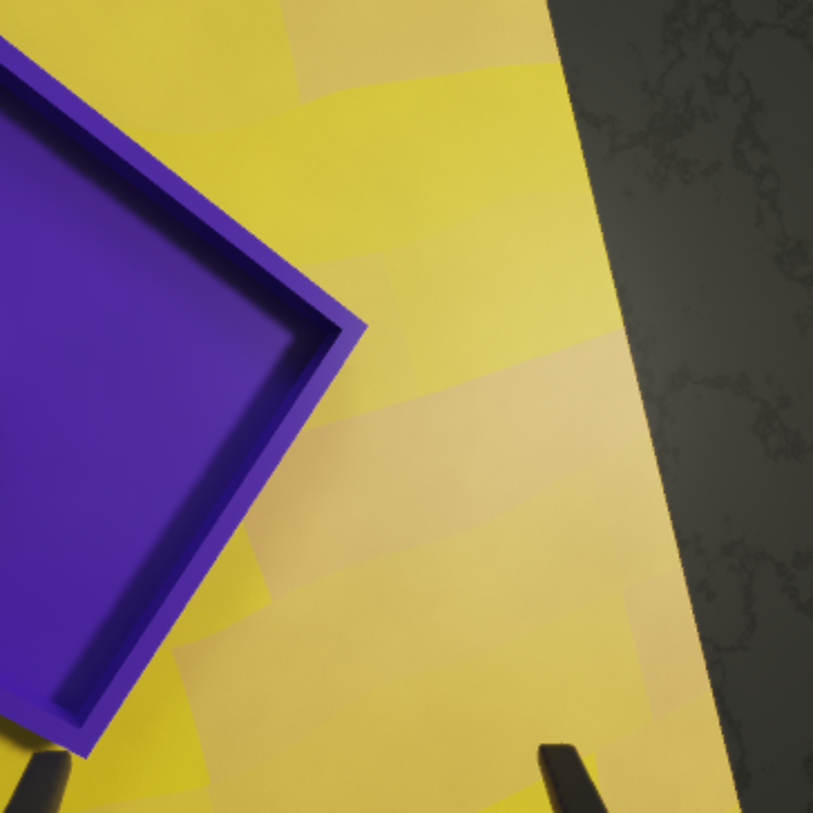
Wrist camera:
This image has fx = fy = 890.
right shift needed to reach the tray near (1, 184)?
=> no
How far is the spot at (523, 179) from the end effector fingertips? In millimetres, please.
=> 226 mm
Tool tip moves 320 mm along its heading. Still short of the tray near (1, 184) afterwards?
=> no
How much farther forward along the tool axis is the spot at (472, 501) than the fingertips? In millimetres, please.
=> 155 mm
